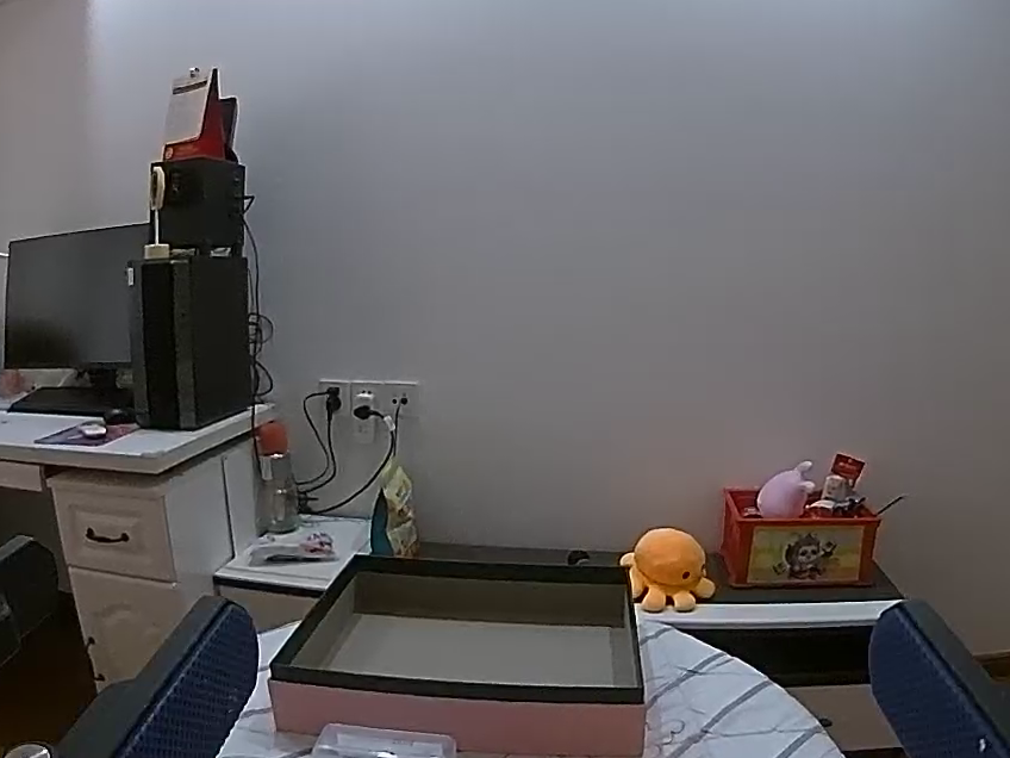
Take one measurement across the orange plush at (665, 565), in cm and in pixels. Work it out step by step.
Actual span ≈ 17.9 cm
Edges: (652, 529), (682, 612)
Apparent span = sqrt((682 - 652)^2 + (612 - 529)^2) = 88 px
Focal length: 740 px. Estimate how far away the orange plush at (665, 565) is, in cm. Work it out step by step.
Depth = focal length * actual span / apparent span = 740 * 17.9 / 88 = 150.5 cm
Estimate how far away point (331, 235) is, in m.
1.666
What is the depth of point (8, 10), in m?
1.642
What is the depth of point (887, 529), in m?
1.679
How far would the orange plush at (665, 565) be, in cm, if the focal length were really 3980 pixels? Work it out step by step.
Depth = focal length * actual span / apparent span = 3980 * 17.9 / 88 = 809.6 cm
